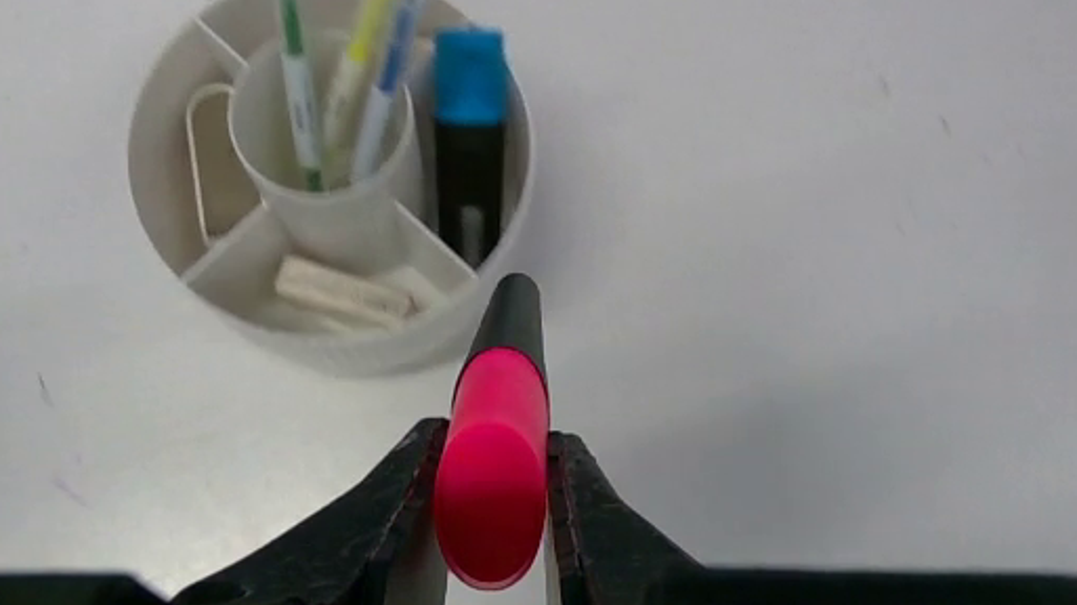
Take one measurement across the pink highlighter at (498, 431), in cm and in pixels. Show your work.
True size: about 1.5 cm
Edge pixels: (449, 430), (546, 432)
Size in pixels = sqrt((546 - 449)^2 + (432 - 430)^2) = 97 px
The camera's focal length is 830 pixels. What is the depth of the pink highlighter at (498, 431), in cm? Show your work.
Depth = focal length * true size / size in pixels = 830 * 1.5 / 97 = 12.8 cm
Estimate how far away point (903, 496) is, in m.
0.385
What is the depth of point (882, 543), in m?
0.380
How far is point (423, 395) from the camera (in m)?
0.378
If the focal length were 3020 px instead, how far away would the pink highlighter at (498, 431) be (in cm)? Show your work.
Depth = focal length * true size / size in pixels = 3020 * 1.5 / 97 = 46.7 cm
